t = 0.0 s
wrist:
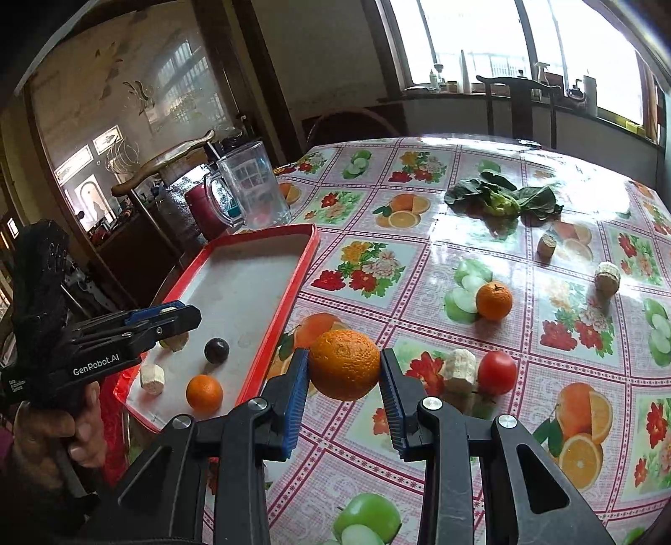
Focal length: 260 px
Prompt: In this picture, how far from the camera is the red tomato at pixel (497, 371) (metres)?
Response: 0.148m.

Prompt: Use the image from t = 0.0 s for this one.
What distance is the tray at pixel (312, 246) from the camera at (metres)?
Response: 0.309m.

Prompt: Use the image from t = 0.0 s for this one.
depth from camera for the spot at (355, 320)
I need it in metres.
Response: 0.245m.

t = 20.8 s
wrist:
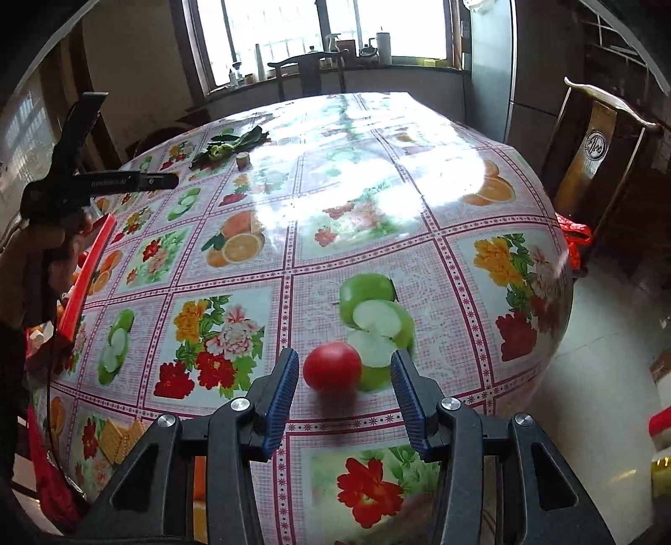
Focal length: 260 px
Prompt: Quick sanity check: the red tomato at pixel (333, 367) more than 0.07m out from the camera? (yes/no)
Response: Yes.

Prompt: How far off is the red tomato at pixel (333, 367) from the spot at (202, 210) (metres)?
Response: 0.293m.

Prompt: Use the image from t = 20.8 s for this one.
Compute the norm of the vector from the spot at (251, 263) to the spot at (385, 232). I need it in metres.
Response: 0.122m.

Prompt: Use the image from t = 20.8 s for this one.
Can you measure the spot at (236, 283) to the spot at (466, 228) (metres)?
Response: 0.196m.

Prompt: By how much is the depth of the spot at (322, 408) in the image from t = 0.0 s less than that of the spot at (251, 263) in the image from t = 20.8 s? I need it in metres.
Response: 0.035m.

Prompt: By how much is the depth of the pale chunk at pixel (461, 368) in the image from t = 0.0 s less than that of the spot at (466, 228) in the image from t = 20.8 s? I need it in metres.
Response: 0.024m.

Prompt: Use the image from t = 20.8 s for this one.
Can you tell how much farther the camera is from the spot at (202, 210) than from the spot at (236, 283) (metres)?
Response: 0.094m.

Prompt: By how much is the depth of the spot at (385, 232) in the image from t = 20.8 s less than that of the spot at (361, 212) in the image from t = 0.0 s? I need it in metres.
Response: 0.174m.

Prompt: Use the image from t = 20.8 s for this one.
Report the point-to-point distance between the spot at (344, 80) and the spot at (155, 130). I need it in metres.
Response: 1.378m.

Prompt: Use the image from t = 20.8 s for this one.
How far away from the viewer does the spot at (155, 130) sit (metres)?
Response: 1.237m.

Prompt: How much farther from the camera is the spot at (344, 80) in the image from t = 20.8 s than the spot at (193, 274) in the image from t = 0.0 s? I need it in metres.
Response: 0.806m.

